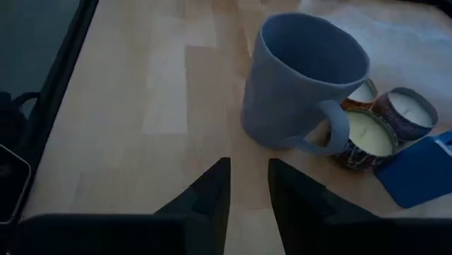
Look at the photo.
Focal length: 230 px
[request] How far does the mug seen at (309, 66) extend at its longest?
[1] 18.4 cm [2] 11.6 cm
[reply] 2
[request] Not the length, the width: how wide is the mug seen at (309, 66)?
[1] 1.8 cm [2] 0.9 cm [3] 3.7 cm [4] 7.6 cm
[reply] 4
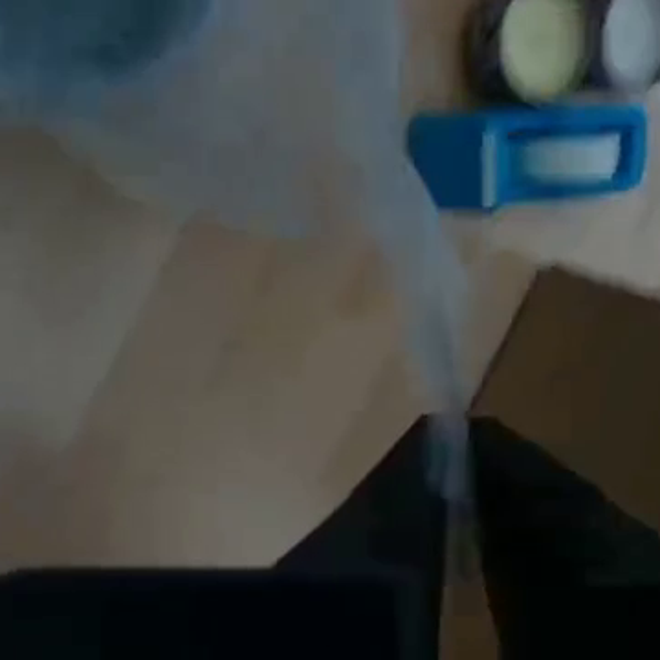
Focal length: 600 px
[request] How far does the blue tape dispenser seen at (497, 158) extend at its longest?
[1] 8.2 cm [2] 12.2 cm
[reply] 2
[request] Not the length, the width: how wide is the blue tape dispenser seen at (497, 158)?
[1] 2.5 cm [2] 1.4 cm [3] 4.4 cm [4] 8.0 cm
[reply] 3
